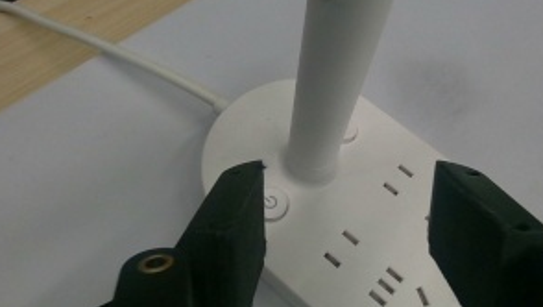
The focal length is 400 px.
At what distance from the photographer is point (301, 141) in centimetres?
15.5

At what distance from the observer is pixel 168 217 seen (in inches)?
8.12

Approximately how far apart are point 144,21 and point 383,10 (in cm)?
23.1

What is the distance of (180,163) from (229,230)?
5.99 inches

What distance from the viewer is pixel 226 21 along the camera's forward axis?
0.877 feet

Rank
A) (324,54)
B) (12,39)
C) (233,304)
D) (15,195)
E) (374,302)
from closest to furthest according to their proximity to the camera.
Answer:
(233,304) < (324,54) < (374,302) < (15,195) < (12,39)

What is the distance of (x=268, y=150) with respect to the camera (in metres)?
0.189

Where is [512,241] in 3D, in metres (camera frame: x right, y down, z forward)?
(0.043, 0.016, 0.067)

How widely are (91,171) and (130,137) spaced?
0.026m

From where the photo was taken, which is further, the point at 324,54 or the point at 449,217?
the point at 324,54

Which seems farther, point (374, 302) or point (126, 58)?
point (126, 58)

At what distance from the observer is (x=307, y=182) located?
0.180 m

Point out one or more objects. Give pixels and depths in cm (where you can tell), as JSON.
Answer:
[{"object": "round power button", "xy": [272, 202]}, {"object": "white cord", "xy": [106, 50]}, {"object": "stem", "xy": [337, 84], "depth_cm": 12.1}]

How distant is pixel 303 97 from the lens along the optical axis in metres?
0.134

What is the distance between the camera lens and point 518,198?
216 mm

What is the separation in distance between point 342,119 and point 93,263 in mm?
137

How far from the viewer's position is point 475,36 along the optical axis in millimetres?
270

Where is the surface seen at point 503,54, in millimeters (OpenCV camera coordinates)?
(160, -69, 264)
